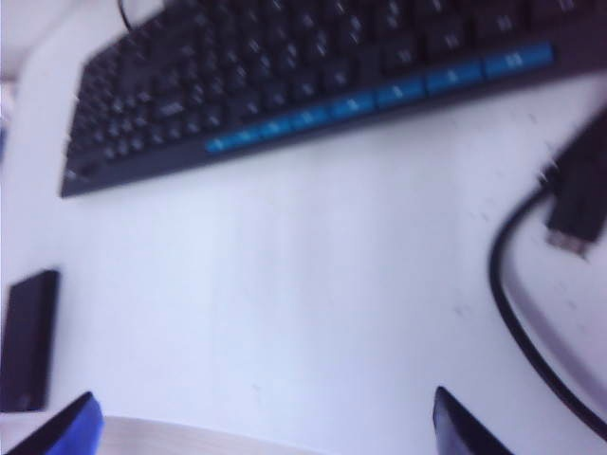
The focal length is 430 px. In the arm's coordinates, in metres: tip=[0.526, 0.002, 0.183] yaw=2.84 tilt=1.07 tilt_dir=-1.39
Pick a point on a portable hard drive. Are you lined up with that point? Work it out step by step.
Portable hard drive: at (29, 336)
Where the gripper would land if lowered vertically: (447, 391)
Offset right in the image ≈ -0.354 m
Offset up in the image ≈ 0.030 m
Image right, in the arm's axes = (cos(yaw), sin(yaw)) = (cos(2.84), sin(2.84)) = (-0.955, 0.297)
Image up, in the arm's axes = (-sin(yaw), cos(yaw)) = (-0.297, -0.955)
Move = offset right * image right + offset up * image up = -0.354 * (-0.955, 0.297) + 0.030 * (-0.297, -0.955) = (0.329, -0.134) m
New position = tip + move = (0.526, 0.002) + (0.329, -0.134) = (0.855, -0.132) m
Distance to move = sqrt(0.329^2 + (-0.134)^2) = 0.355 m
Lined up (within 0.02 m)? 0.355 >= 0.02, so no
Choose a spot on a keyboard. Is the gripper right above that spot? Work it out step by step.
Keyboard: at (313, 84)
Where the gripper would land if lowered vertically: (447, 391)
Offset right in the image ≈ -0.040 m
Offset up in the image ≈ 0.136 m
Image right, in the arm's axes = (cos(yaw), sin(yaw)) = (cos(2.84), sin(2.84)) = (-0.955, 0.297)
Image up, in the arm's axes = (-sin(yaw), cos(yaw)) = (-0.297, -0.955)
Move = offset right * image right + offset up * image up = -0.040 * (-0.955, 0.297) + 0.136 * (-0.297, -0.955) = (-0.002, -0.142) m
New position = tip + move = (0.526, 0.002) + (-0.002, -0.142) = (0.524, -0.140) m
Distance to move = sqrt((-0.002)^2 + (-0.142)^2) = 0.142 m
Lined up (within 0.02 m)? 0.142 >= 0.02, so no
